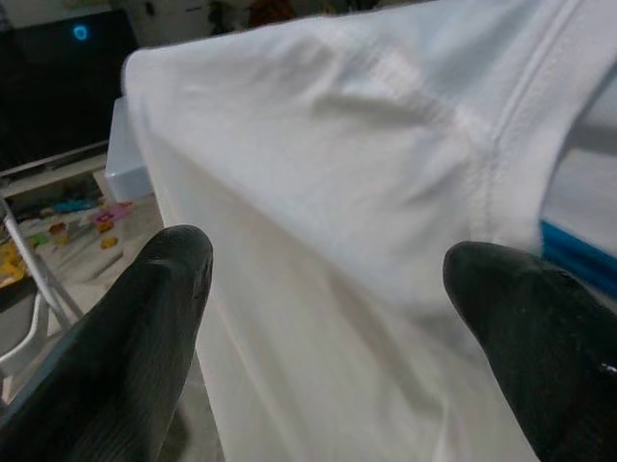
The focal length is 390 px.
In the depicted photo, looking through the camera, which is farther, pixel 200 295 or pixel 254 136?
pixel 254 136

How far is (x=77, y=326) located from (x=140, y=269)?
0.052 feet

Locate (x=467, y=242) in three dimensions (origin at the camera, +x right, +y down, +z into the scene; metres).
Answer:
(0.040, 0.003, 0.102)

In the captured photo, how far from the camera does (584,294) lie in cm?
6.8

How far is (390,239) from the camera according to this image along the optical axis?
0.427ft

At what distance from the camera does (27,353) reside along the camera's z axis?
0.79 metres

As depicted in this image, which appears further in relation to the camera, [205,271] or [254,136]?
[254,136]

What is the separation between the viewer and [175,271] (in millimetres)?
76

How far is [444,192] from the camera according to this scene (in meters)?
0.12

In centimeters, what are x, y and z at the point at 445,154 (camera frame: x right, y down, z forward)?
(3.8, -2.2, 11.3)

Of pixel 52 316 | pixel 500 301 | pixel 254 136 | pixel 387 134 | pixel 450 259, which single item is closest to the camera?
pixel 500 301

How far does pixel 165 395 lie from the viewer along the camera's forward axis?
0.07 metres

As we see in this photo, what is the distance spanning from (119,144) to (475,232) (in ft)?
2.30

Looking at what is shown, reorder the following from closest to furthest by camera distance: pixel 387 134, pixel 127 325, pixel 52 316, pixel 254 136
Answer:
1. pixel 127 325
2. pixel 387 134
3. pixel 254 136
4. pixel 52 316

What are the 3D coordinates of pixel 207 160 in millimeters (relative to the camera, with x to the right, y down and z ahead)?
(-50, -34, 187)

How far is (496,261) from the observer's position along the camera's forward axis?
87 millimetres

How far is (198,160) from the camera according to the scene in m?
0.19

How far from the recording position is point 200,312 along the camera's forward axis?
0.10m

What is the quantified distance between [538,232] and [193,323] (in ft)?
0.30

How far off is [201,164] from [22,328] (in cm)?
88.7

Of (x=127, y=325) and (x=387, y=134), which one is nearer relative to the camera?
(x=127, y=325)

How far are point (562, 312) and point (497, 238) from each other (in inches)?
2.03

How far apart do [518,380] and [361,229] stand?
2.86 inches
